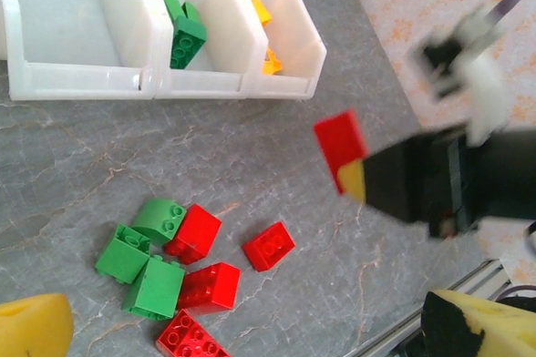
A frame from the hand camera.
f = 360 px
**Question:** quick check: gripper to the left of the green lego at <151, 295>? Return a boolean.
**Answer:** False

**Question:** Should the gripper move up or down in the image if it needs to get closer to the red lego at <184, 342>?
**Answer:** Down.

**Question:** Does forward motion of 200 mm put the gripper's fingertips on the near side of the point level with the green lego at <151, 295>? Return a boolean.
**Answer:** False

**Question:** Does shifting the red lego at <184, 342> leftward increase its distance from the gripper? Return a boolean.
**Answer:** True

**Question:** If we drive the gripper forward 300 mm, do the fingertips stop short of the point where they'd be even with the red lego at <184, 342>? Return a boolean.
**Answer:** False

